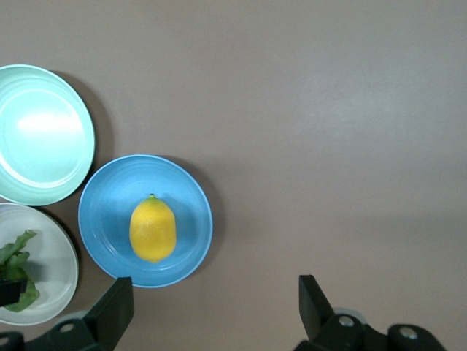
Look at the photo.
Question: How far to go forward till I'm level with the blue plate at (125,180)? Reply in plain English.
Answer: Along the gripper's pointing direction, the blue plate at (125,180) lies ahead of the fingertips by 247 mm.

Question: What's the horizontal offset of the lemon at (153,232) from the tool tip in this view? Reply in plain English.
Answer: The side offset from the fingertips to the lemon at (153,232) works out to 91 mm to the left.

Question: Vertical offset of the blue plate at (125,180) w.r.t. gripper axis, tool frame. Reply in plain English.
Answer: In the tool frame, the up-or-down offset from the tool line to the blue plate at (125,180) is 25 mm up.

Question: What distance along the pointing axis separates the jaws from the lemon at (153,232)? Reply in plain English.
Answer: The axial distance from the jaws to the lemon at (153,232) is 193 mm.

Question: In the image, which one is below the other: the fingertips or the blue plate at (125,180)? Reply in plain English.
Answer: The fingertips appear below the blue plate at (125,180) in the image.

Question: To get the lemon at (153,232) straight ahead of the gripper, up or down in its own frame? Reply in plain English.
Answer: In the tool frame, the vertical direction toward the lemon at (153,232) is down.

